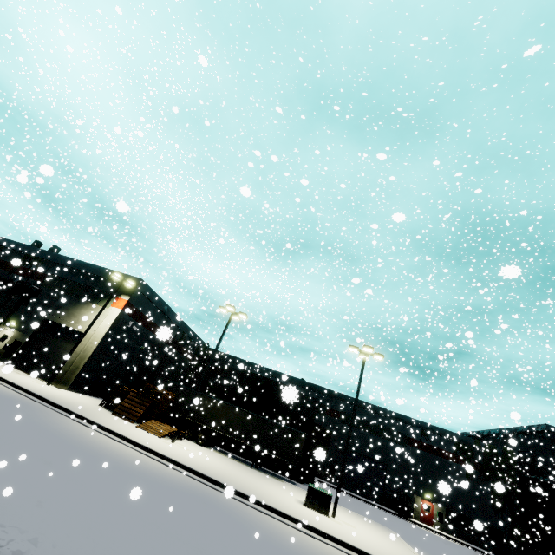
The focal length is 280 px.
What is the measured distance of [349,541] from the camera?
11.8 m

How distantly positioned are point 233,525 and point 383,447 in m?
34.7

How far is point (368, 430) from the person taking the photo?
38.1 meters

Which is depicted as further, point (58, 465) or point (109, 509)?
point (58, 465)

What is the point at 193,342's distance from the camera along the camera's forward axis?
41.0 m

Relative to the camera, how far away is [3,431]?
30.6ft

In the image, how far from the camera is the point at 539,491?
9180 mm

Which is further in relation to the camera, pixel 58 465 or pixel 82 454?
pixel 82 454

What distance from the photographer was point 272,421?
25859 mm

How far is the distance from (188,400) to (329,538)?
760 inches

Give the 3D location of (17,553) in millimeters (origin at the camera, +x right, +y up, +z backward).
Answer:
(-4182, -4448, -4469)

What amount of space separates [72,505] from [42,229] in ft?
21.5

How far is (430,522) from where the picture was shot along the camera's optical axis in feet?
107

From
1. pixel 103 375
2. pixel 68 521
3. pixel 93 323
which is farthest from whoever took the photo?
pixel 103 375

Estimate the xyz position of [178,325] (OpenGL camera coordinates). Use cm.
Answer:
(-1270, -616, -3550)

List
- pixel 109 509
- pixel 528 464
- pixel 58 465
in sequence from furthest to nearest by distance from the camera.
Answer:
1. pixel 528 464
2. pixel 58 465
3. pixel 109 509

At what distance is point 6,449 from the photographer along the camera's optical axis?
26.4 feet

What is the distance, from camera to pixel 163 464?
13344 millimetres

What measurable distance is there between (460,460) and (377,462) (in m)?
10.2

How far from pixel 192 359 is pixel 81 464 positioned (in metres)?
33.5

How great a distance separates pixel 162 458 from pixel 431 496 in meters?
36.2

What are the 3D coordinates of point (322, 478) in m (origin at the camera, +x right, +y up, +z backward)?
(5.73, -25.75, -35.59)

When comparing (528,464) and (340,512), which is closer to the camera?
(340,512)
